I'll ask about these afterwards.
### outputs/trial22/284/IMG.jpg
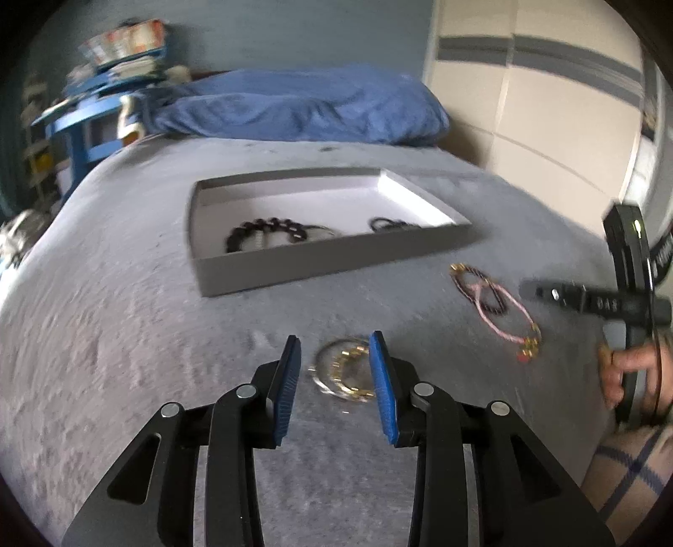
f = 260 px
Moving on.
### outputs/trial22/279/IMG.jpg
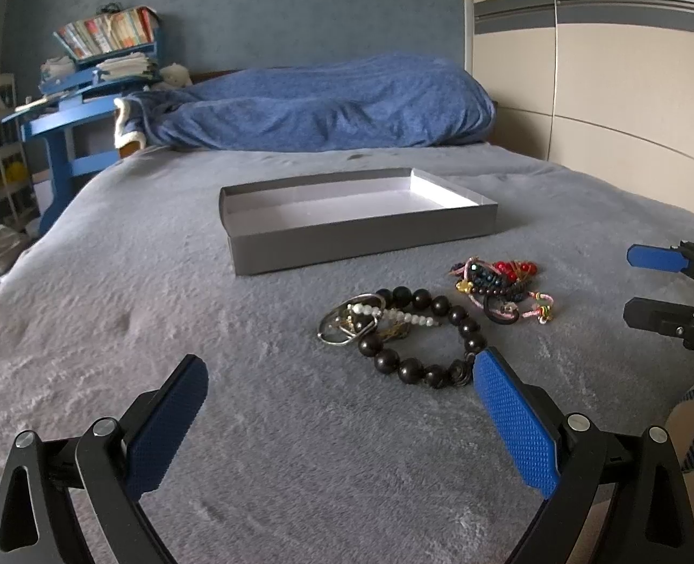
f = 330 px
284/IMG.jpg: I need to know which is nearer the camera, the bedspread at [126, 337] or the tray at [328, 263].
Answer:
bedspread
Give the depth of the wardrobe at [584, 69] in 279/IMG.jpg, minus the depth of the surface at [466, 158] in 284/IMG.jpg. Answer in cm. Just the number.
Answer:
-49.1
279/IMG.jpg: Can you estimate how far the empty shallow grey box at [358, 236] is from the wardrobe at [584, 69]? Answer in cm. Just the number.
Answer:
157.7
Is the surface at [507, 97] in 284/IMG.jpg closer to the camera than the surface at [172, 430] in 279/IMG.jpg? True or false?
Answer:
False.
